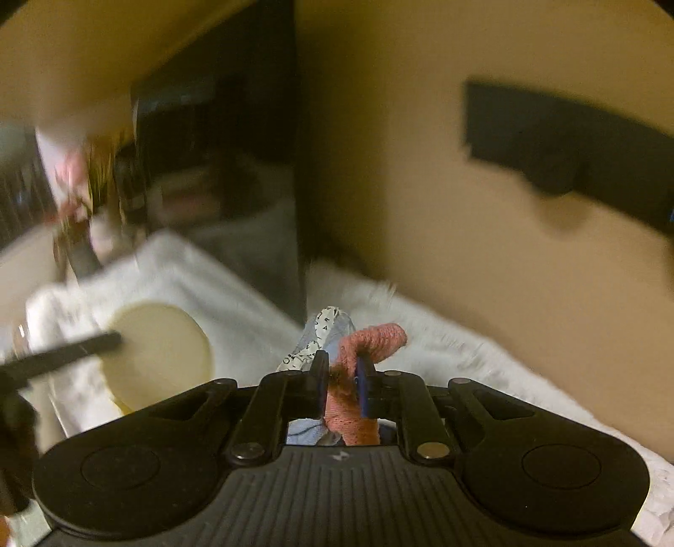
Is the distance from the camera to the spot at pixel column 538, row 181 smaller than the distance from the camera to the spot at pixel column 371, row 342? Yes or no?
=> no
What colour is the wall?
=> The wall is tan.
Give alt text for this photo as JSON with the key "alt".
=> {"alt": "A black gripper holds a coral, textured fabric item and some light blue patterned cloth, with white lacy cloth and a tan wall behind."}
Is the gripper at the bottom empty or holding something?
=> It is holding soft, fabric-like material between its fingers.
